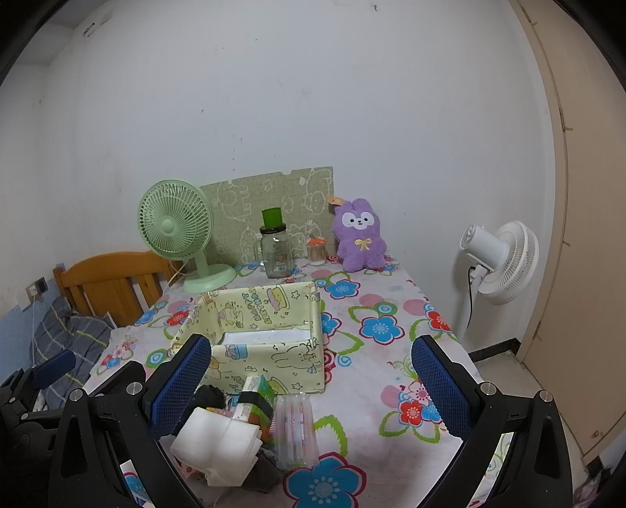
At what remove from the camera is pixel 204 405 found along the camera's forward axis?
0.803ft

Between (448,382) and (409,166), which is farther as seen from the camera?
(409,166)

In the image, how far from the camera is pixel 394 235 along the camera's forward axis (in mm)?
762

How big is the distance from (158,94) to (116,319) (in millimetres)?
989

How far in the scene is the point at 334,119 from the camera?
0.62 m

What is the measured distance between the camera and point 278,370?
272 mm

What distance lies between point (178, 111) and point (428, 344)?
2.906 ft

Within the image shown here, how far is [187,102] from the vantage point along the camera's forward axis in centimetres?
57.3

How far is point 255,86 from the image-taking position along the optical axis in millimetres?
570

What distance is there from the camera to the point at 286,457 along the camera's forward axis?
7.98 inches

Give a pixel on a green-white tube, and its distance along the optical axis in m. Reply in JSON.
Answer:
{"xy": [254, 403], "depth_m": 0.234}

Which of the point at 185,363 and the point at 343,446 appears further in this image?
the point at 343,446

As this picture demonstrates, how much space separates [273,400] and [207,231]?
17.36 inches

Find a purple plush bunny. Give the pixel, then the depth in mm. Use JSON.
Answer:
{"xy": [360, 240], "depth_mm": 629}

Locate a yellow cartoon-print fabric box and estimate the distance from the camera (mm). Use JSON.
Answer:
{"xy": [270, 360], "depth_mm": 264}

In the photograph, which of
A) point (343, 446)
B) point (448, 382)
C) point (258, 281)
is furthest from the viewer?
point (258, 281)

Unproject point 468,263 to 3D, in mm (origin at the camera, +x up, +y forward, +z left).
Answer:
(17, 802, -616)

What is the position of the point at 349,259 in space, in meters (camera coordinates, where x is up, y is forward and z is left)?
(0.023, 0.634, -0.103)

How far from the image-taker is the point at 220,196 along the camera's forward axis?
0.71 m

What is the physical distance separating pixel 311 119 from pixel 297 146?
0.10 m

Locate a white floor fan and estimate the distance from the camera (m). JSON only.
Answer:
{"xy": [497, 262], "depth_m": 0.589}
